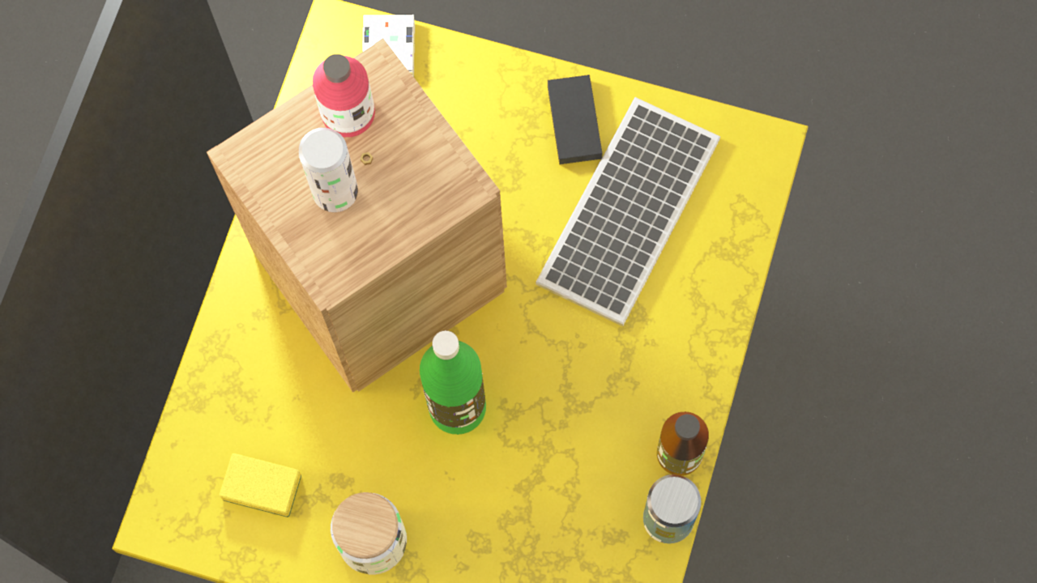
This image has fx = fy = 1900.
- Estimate the distance between the camera and the sponge at pixel (260, 485). Report lengths in centimeters. Format: JSON
- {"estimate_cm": 245}
- Based on this photo, what's the distance between the keyboard at pixel (628, 211) and the sponge at pixel (260, 485) in centimeters? Format: JSON
- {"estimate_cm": 61}
- Could you estimate how far the keyboard at pixel (628, 211) is from the camera in centimeters? Format: JSON
- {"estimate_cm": 257}
- Let me know the depth of the bottle at pixel (453, 385). Report lengths in centimeters. Format: JSON
- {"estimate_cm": 230}
- Compute the norm of the vector from the spot at pixel (612, 284) to the bottle at pixel (453, 385). Report lengths in centimeters. Format: JSON
- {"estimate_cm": 34}
- Checking: how far is the spot at pixel (249, 504) from my camera right now in centimeters? Format: JSON
- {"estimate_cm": 244}
